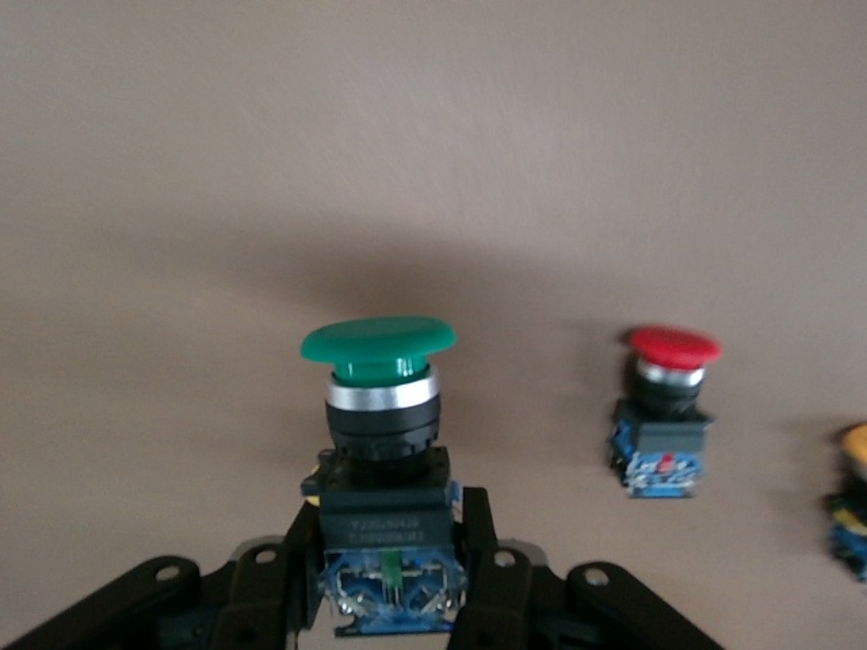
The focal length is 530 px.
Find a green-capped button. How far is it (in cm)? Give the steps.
Pixel: (384, 351)
Opposite edges: (301, 352), (432, 352)
Size in the image = 432 - 301 = 131 px
True size ~ 3.3 cm
Distance = focal length * true size / size in the image = 530 * 3.3 / 131 = 13.4 cm
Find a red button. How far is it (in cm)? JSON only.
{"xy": [672, 348], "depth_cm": 23.3}
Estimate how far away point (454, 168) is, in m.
0.239
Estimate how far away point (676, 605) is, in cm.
29.2
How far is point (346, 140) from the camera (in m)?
0.236
